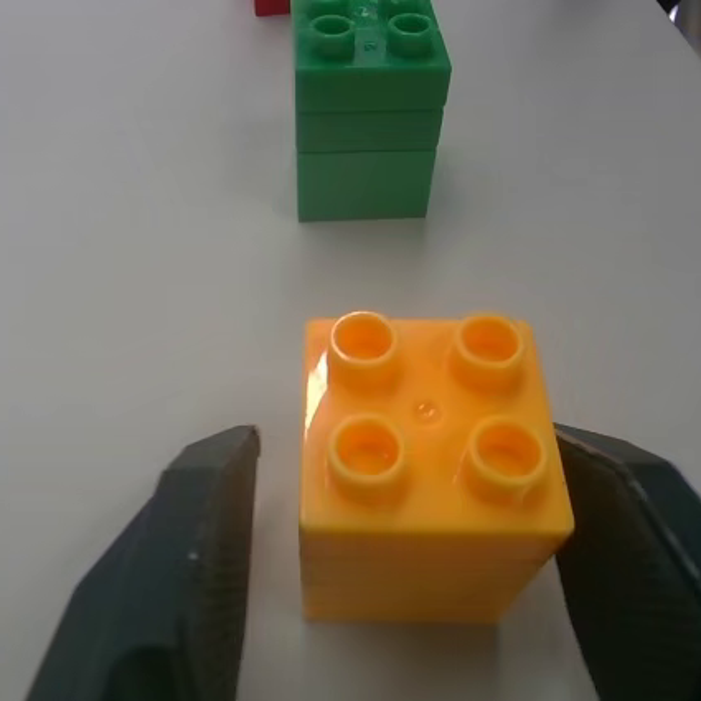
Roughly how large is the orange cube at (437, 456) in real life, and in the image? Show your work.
Real span ≈ 4.4 cm
Edge pixels: (435, 621), (440, 320)
Apparent span = √((440 - 435)² + (621 - 320)²) = 301 px
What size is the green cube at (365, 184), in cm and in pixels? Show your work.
Real span ≈ 3.1 cm
Edge pixels: (297, 186), (429, 183)
Apparent span = √((429 - 297)² + (186 - 183)²) = 132 px
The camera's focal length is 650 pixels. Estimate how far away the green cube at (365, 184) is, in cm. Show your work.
Distance from the camera = focal length · real span / apparent span = 650 · 3.1 / 132 = 15.3 cm
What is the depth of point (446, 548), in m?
0.078
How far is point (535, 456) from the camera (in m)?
0.075
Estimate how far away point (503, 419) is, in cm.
7.6
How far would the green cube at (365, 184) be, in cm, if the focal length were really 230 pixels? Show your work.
Distance from the camera = focal length · real span / apparent span = 230 · 3.1 / 132 = 5.4 cm
